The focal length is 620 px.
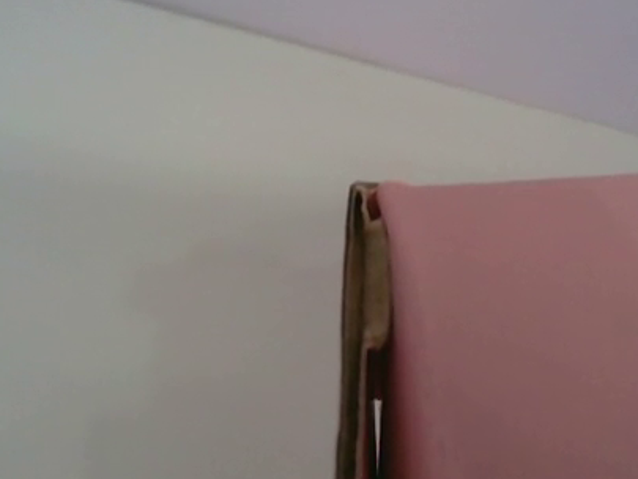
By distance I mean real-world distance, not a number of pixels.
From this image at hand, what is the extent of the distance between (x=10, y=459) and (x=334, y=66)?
35.7 centimetres

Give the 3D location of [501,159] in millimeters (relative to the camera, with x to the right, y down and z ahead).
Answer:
(144, -63, 481)

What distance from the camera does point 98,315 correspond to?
0.956 feet

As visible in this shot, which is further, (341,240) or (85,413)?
(341,240)

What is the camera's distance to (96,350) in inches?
11.00

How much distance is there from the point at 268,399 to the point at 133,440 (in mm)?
61

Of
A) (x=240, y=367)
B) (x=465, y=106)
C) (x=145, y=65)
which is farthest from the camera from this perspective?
(x=465, y=106)

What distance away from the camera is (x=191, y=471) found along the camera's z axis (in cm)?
25.5

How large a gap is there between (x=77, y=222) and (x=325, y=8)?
0.837 feet

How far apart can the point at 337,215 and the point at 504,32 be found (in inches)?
9.08

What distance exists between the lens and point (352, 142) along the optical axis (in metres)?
0.436

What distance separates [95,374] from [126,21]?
27.4 cm

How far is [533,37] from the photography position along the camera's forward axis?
1.626 feet

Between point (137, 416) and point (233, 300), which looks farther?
point (233, 300)

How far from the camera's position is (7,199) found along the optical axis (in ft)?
1.050

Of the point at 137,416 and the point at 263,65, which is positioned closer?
the point at 137,416

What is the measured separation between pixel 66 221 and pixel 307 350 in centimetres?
13.6

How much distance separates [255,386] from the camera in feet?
0.948

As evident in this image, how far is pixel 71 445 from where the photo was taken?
0.249 meters

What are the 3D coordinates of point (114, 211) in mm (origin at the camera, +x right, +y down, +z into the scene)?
(-105, -14, 334)

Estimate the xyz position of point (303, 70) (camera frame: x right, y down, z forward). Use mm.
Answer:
(-11, -126, 477)

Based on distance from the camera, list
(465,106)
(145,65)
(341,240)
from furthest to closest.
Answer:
(465,106) → (145,65) → (341,240)

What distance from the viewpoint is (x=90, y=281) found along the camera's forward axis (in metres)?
0.302
